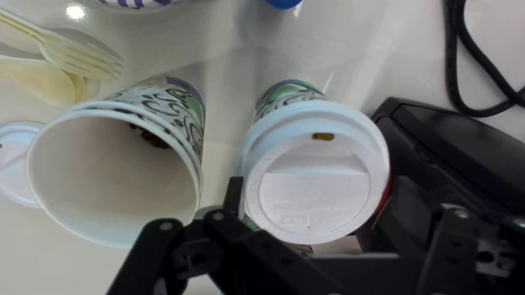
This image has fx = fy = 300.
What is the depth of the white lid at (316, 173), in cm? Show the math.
Actual span ≈ 9.3 cm
Edge pixels: (245, 133), (377, 208)
Span in pixels = √((377 − 245)² + (208 − 133)²) = 152 px
Distance from the camera = focal length × actual span ÷ span in pixels = 300 × 9.3 ÷ 152 = 18.4 cm
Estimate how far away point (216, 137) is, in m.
0.291
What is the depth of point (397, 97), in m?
0.275
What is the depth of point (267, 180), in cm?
16.9
